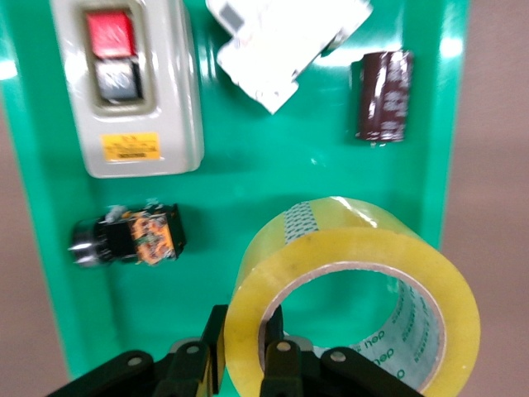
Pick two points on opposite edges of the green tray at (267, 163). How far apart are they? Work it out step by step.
Physical size ~ 26.4 cm
Edges: (26, 188), (445, 188)
Apparent size = 445 - 26 = 419 px
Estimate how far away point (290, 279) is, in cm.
12.9
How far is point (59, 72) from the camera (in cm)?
20.1
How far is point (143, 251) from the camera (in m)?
0.21
